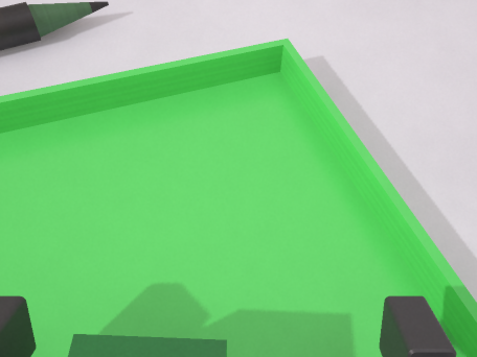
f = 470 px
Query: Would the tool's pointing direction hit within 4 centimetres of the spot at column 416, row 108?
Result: No
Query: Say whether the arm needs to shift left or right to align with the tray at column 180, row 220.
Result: Left
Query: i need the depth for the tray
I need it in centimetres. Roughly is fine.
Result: Roughly 16 centimetres
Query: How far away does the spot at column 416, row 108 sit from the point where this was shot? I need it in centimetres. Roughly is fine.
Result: Roughly 20 centimetres
